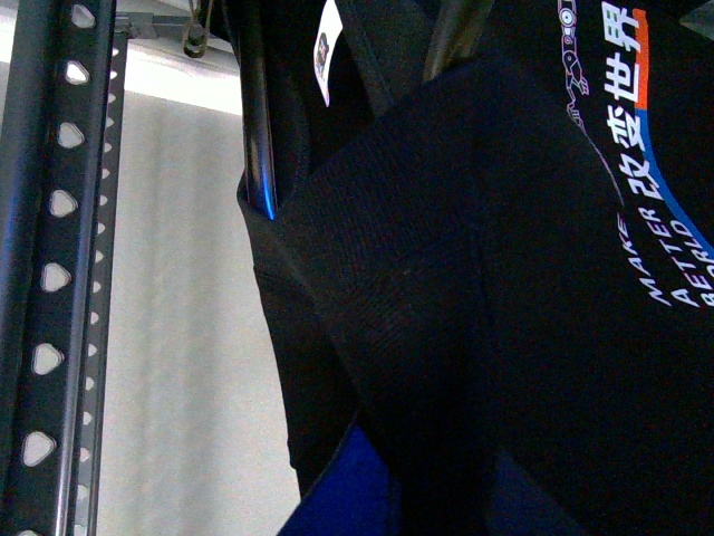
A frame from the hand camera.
(1) Find the depth of the point at x=378, y=366. Measure in centimeters. Answer in a sentence.
Solution: The camera is 6.9 centimeters from the point at x=378, y=366.
(2) Find the depth of the point at x=416, y=283. Measure in centimeters. Answer in a sentence.
Solution: The camera is 6.5 centimeters from the point at x=416, y=283.
(3) Find the depth of the point at x=465, y=286. Measure in centimeters. Answer in a sentence.
Solution: The camera is 6.6 centimeters from the point at x=465, y=286.
